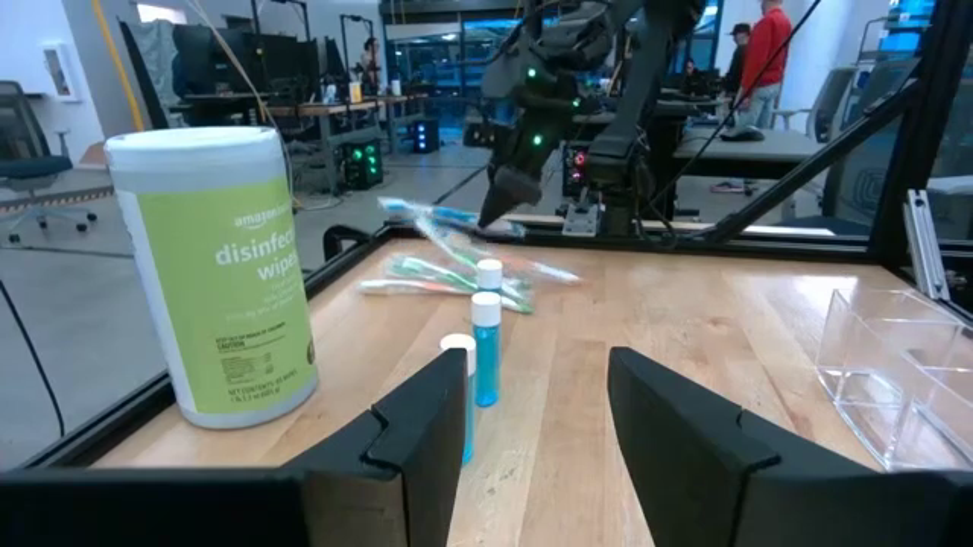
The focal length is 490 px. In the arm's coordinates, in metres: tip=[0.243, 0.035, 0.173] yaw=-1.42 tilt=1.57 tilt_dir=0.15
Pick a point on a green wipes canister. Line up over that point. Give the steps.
Green wipes canister: at (198, 177)
Spot straight below the gripper: below the image
Error right in the image ≈ -0.196 m
Error up in the image ≈ 0.216 m
Image right, in the arm's axes = (cos(yaw), sin(yaw)) = (cos(-1.42), sin(-1.42)) = (0.150, -0.989)
Image up, in the arm's axes = (-sin(yaw), cos(yaw)) = (0.989, 0.150)
Move = error right · image right + error up · image up = -0.196 · (0.150, -0.989) + 0.216 · (0.989, 0.150) = (0.184, 0.226) m
Target = tip + move = (0.243, 0.035) + (0.184, 0.226) = (0.427, 0.261) m
Length of the move = √(0.184² + 0.226²) = 0.291 m
Lined up already (within 0.02 m)? 0.291 ≥ 0.02, so no
